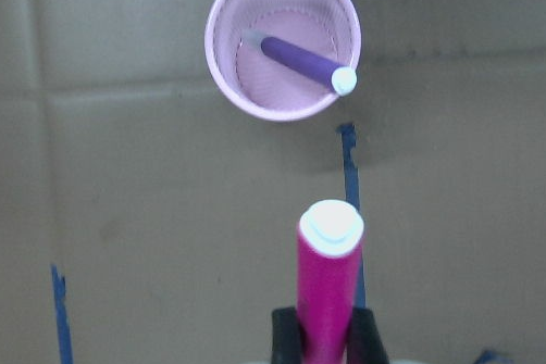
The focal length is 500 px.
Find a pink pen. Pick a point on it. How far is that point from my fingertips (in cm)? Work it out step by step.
Where the fingertips would meet: pixel (322, 345), depth ≈ 16.0 cm
Pink pen: pixel (330, 230), depth ≈ 12.2 cm
Ahead = object depth - fingertip depth = 12.2 - 16.0 = -3.8 cm
Right of the fingertips ≈ -0.1 cm
Down from the fingertips ≈ -4.2 cm
Distance = √(ahead² + right² + down²) = √((-3.8)² + (-0.1)² + (-4.2)²) = 5.7 cm
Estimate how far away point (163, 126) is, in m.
0.394
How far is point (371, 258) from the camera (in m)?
0.395
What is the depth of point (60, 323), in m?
0.407
